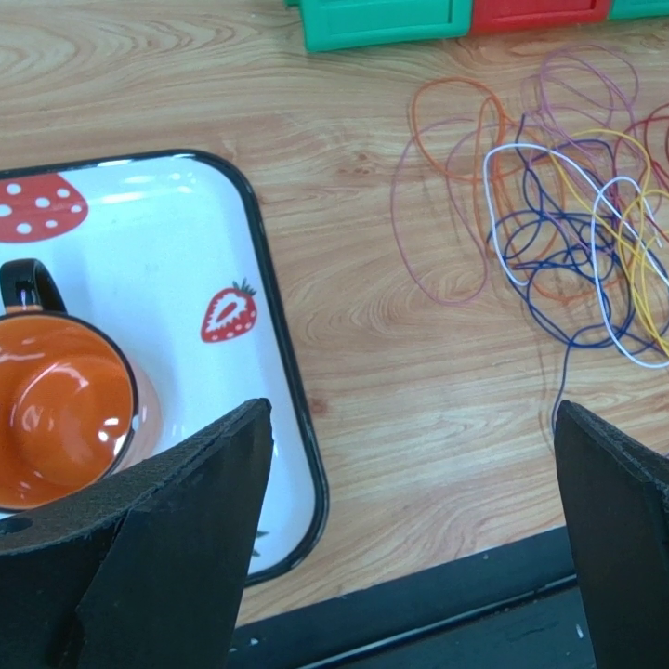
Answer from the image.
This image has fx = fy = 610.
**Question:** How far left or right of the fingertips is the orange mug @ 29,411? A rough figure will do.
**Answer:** left: 21 cm

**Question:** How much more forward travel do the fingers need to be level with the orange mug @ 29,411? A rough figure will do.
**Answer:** 10 cm

